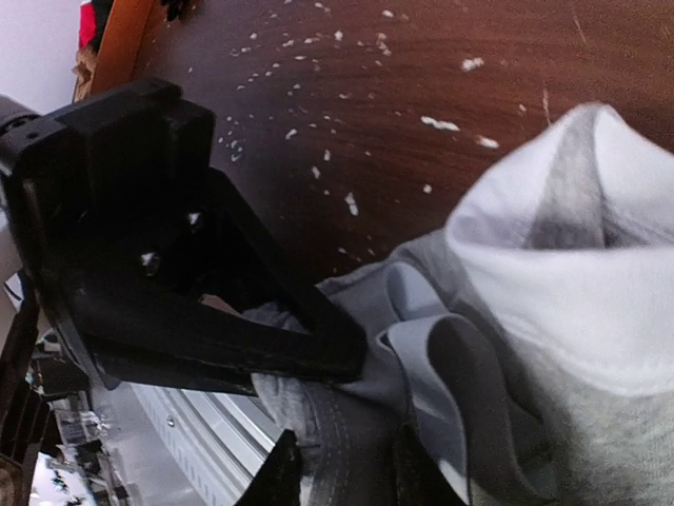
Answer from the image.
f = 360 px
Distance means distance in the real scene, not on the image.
Prompt: Find the distance between the point at x=484, y=170 and the point at x=388, y=24. Roughly is fine.
Response: about 7 cm

Prompt: For this photo, is the point at x=321, y=47 or the point at x=319, y=353 closer to the camera?
Response: the point at x=319, y=353

Prompt: Check whether the distance from the camera to the point at x=484, y=170 is below 4 cm.
Response: no

Prompt: From the point at x=170, y=431, how far is the point at x=256, y=94? Roughly is fine.
Response: about 27 cm

